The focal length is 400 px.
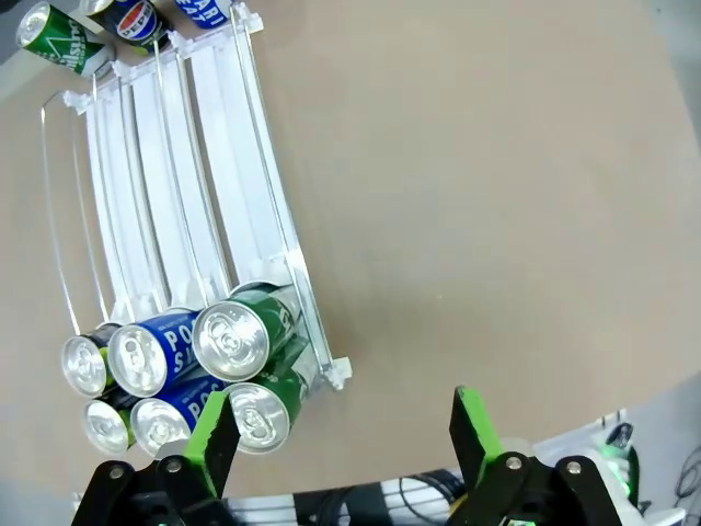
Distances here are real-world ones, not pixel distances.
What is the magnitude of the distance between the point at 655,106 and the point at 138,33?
56.9 centimetres

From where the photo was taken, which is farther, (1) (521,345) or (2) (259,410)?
(1) (521,345)

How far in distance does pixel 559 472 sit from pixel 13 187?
0.619 meters

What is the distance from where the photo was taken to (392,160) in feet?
1.179

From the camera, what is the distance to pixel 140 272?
0.378 meters

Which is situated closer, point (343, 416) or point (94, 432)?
point (94, 432)

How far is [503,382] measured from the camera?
1.219 feet

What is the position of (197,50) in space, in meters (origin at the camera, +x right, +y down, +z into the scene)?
(-0.162, -0.234, 0.354)

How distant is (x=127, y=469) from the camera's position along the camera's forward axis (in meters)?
0.084

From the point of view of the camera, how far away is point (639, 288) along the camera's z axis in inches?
13.89

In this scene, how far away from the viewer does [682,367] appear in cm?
35.5

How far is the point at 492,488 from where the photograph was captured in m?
0.081

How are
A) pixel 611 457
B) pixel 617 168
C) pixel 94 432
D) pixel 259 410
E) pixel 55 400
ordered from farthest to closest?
1. pixel 611 457
2. pixel 55 400
3. pixel 617 168
4. pixel 94 432
5. pixel 259 410

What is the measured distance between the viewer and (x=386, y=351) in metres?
0.376

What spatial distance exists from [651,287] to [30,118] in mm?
795

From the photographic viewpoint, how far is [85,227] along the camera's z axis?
1.266ft

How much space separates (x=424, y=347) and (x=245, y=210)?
0.214 meters

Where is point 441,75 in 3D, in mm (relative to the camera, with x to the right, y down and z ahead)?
(88, -192, 348)

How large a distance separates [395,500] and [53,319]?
55.0 centimetres

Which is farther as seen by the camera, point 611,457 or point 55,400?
point 611,457

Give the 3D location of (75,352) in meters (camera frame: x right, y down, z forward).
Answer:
(-0.225, 0.065, 0.266)

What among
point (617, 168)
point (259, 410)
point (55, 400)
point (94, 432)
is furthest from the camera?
point (55, 400)

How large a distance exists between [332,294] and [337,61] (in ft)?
0.747
